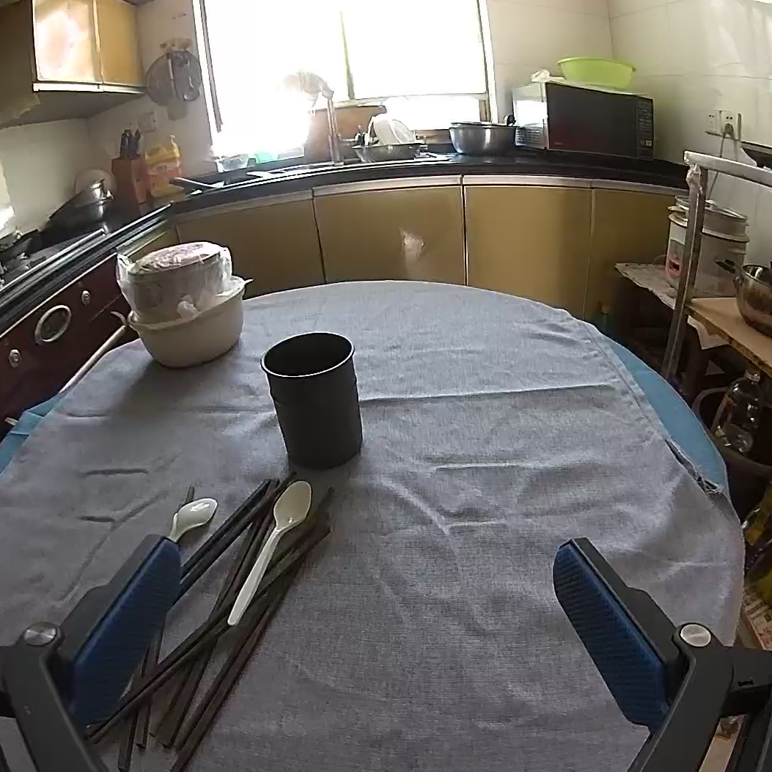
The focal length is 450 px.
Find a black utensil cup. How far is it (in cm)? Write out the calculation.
Pixel: (333, 410)
Edges: (301, 334), (338, 464)
Apparent span = √((338 − 301)² + (464 − 334)²) = 135 px
True span ≈ 12.5 cm
Depth = focal length × true span / apparent span = 450 × 12.5 / 135 = 41.7 cm
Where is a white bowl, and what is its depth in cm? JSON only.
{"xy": [194, 341], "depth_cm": 57.7}
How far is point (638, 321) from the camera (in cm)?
132.8
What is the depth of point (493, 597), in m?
0.281
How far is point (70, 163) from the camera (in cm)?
132.0
